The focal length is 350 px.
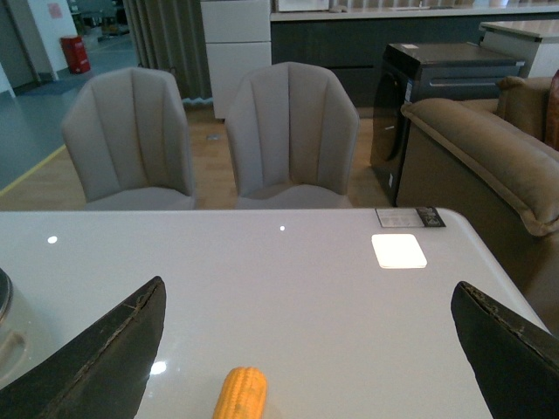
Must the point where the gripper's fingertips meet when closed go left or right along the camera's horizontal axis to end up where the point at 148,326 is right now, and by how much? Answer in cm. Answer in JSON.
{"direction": "left", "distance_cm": 4.1}

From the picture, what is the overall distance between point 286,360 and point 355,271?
0.224 metres

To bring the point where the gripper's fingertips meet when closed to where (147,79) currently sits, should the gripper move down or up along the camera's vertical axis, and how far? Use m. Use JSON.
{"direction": "up", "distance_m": 0.492}

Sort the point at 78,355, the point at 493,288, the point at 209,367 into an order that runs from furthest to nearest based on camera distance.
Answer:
1. the point at 493,288
2. the point at 209,367
3. the point at 78,355

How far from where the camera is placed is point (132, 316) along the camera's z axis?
0.081 metres

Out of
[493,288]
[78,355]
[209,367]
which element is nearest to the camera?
[78,355]

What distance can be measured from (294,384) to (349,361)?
8.4cm

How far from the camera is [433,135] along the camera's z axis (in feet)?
4.945

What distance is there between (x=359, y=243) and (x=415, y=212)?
18.4 cm

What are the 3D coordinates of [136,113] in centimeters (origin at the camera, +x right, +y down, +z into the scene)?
(-52.4, -36.9, 126.9)

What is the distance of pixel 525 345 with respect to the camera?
74mm

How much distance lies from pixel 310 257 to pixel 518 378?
58.3cm

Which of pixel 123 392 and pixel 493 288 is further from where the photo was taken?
pixel 493 288

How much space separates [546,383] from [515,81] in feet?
5.876

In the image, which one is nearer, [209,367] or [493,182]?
[209,367]

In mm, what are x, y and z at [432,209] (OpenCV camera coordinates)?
(345, -8, 782)

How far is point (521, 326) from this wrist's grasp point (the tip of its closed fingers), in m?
0.052

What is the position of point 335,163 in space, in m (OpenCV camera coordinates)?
(0.208, -0.186, 1.291)

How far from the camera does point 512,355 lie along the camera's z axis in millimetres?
77

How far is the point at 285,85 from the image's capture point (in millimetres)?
1211

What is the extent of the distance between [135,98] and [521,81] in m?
1.561

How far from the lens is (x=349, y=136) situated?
1.207 metres

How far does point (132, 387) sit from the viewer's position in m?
0.082

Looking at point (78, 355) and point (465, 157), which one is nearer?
point (78, 355)

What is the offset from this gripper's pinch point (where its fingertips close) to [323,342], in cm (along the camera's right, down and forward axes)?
(5.5, 16.1, 39.3)

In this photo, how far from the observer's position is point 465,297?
94 mm

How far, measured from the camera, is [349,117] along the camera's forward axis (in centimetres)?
117.5
